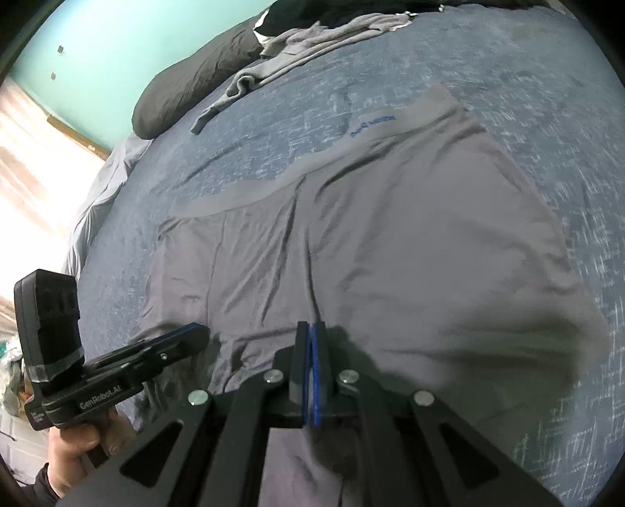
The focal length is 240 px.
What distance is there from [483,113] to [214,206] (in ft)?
0.891

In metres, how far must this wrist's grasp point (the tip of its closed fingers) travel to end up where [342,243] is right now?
0.055

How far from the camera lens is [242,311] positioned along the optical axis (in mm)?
164

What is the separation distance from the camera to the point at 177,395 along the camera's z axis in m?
0.170

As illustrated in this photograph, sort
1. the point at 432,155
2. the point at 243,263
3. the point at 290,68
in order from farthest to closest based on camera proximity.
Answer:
1. the point at 290,68
2. the point at 243,263
3. the point at 432,155

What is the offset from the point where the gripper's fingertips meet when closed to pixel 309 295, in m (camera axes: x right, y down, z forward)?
(-0.002, -0.020, 0.010)

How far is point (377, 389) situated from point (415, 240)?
81mm

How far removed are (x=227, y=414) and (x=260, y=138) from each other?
0.292m

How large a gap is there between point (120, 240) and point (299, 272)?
0.551 m

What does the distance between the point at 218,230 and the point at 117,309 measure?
29.1cm

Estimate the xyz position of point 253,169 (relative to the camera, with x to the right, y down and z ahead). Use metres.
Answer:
(-0.060, -0.104, 0.235)

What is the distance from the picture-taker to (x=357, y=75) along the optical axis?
237 millimetres

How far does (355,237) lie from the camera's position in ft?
0.458

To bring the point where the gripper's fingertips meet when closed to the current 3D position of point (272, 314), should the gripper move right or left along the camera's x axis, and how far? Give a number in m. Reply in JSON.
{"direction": "left", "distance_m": 0.026}

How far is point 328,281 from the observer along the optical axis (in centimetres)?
13.8

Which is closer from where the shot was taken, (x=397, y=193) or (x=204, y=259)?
(x=397, y=193)

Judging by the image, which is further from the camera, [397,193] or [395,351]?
[397,193]

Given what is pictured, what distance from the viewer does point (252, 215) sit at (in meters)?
0.191

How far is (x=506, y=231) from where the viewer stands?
9.5 cm

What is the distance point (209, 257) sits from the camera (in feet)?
0.669

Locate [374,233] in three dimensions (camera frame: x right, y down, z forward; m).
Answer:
(0.037, -0.020, 0.135)

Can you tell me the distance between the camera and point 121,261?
14.80 inches

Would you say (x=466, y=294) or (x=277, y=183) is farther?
(x=277, y=183)

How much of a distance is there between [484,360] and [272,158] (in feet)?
0.794

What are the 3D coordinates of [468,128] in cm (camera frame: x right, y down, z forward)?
(11.3, -10.0, 12.3)

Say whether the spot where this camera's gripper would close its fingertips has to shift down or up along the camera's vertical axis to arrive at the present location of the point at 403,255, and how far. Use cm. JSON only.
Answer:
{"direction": "up", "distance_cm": 4.3}

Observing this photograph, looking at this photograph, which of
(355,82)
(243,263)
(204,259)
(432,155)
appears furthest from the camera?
(355,82)
